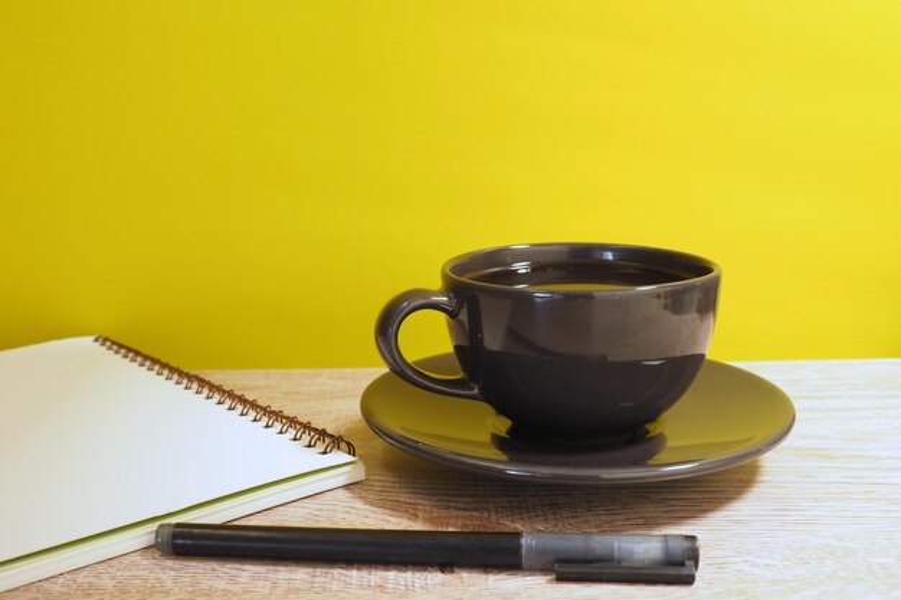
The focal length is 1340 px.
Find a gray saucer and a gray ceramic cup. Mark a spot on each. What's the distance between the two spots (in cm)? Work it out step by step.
Gray saucer: at (645, 453), depth ~ 41.4 cm
Gray ceramic cup: at (566, 333), depth ~ 40.9 cm
Gap across the image ~ 4.5 cm
Depth gap = 41.4 - 40.9 = 0.5 cm
Distance = sqrt(gap across the image**2 + depth gap**2) = sqrt(4.5**2 + 0.5**2) = 4.5 cm
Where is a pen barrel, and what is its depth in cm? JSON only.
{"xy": [341, 544], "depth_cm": 38.6}
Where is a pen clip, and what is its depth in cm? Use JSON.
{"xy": [626, 573], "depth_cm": 37.6}
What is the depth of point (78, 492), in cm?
40.8
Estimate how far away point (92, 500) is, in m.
0.404
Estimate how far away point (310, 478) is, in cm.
43.1
